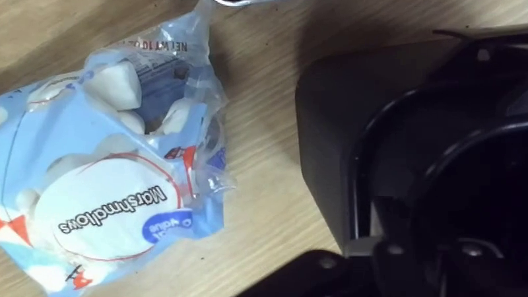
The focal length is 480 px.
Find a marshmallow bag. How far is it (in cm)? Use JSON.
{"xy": [111, 197], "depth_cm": 28.4}
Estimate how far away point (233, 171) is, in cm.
37.5
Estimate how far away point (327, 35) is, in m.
0.350
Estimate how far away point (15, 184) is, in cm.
28.5
